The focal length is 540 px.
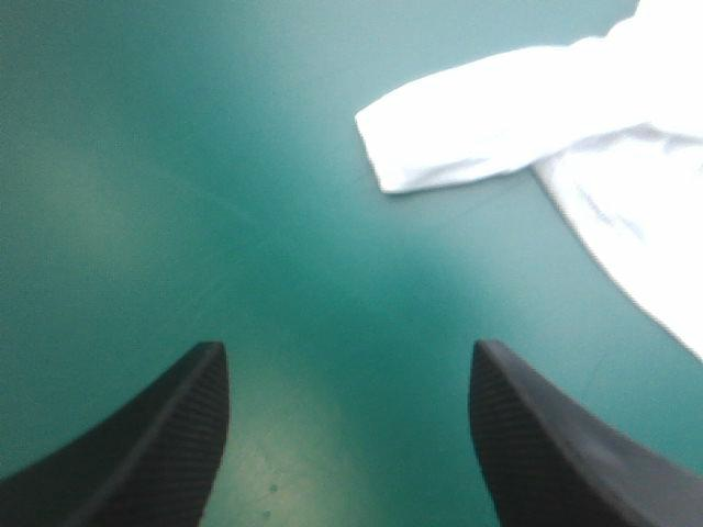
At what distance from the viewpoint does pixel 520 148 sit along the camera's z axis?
0.257 metres

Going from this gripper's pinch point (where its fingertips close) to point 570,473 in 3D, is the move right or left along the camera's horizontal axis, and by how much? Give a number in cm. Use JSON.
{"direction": "right", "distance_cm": 2.8}

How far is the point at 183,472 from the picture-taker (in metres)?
0.093

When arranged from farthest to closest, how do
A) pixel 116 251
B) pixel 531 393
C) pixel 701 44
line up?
pixel 116 251 > pixel 701 44 > pixel 531 393

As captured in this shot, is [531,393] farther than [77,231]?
No

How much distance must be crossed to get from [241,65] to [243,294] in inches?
4.87

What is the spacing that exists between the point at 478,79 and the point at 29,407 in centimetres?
30.0

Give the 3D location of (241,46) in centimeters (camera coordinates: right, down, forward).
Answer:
(-5.7, -10.3, 29.5)

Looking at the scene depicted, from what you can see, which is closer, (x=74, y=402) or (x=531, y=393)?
(x=531, y=393)

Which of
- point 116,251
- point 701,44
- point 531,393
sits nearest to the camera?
point 531,393

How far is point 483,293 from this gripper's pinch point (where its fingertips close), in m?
0.163

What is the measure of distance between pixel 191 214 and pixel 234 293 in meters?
0.049

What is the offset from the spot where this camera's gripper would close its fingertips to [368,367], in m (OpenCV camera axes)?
(0.009, 0.035, 0.157)

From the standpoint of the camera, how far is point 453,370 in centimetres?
27.0

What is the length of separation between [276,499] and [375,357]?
3.54 inches

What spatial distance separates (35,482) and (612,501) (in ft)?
0.226

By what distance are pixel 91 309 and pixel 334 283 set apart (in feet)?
0.450

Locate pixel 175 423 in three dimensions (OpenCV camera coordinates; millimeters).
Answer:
(-28, 30, 88)

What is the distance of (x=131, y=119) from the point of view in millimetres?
304

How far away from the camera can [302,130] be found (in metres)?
0.287

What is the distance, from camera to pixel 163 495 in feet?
0.274

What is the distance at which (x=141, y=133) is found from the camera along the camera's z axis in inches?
11.90

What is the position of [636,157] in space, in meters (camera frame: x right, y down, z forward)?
(0.135, -0.037, 0.256)

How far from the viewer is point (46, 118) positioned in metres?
0.312

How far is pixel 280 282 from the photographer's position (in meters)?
0.286

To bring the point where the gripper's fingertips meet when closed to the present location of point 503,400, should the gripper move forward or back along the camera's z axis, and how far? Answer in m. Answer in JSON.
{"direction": "back", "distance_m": 0.023}

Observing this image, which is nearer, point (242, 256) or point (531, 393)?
point (531, 393)
